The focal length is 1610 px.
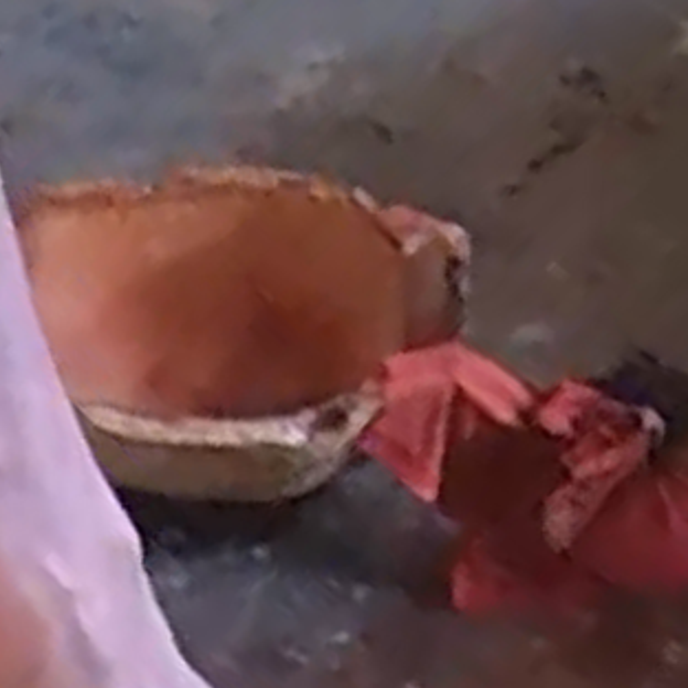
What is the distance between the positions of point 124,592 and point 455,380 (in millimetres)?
686

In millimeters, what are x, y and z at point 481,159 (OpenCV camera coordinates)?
(127, -171, 1490)

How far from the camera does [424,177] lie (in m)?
1.54

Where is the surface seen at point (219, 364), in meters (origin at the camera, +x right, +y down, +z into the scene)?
(-0.096, 0.016, 1.236)

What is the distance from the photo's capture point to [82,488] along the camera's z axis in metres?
0.34

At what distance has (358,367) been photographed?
3.832 feet

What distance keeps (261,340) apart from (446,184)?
1.214 ft

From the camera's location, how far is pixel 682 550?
42.70 inches

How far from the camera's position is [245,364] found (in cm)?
122.3

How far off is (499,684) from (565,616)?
62 millimetres

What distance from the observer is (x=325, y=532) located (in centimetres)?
110.2

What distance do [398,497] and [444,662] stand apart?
118 mm

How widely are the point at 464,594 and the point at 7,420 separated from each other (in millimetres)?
775

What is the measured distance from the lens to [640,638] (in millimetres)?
1051

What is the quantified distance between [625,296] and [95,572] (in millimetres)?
1197

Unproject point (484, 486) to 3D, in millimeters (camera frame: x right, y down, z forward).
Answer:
(92, 94, 1072)

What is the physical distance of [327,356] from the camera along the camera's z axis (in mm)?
1179

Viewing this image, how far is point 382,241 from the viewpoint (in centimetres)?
112.6
